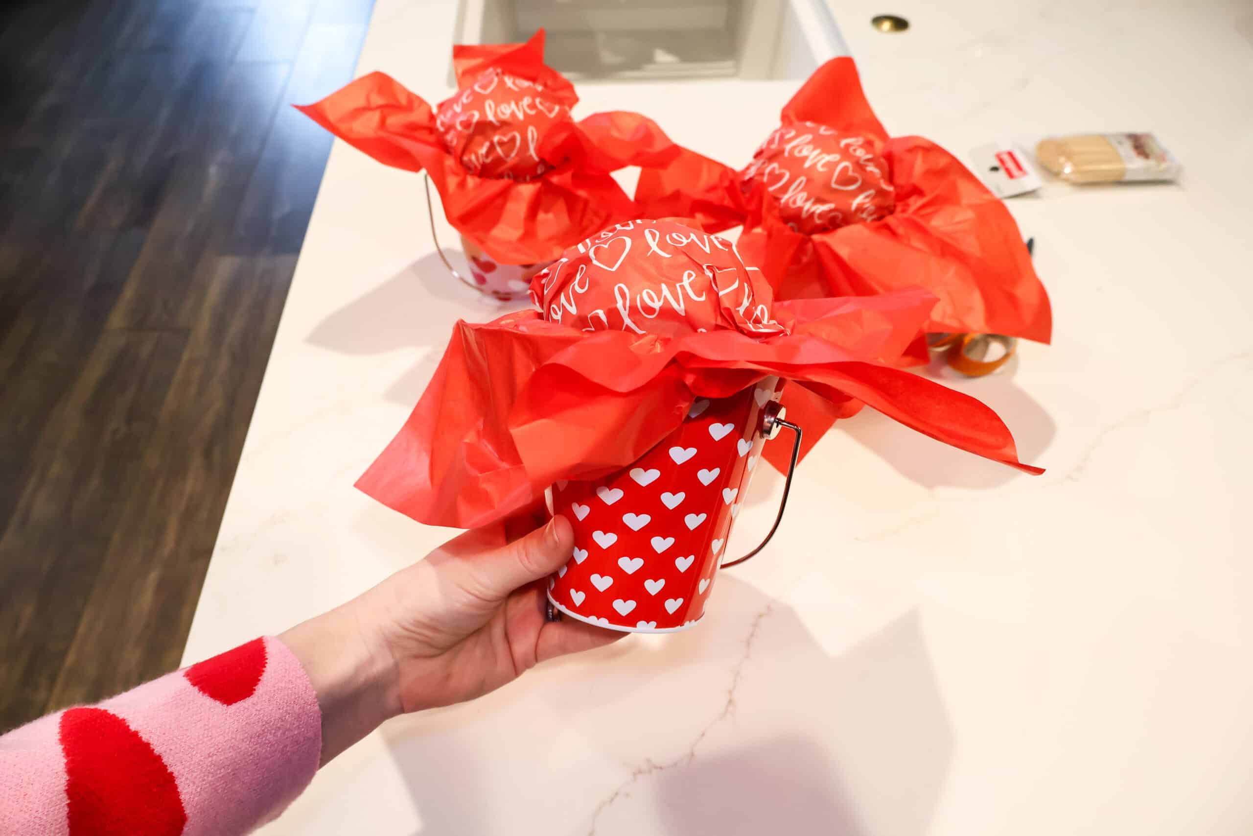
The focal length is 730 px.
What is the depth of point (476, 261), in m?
0.658
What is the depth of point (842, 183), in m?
0.546
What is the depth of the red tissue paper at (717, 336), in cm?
35.9
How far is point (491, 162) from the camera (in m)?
0.583
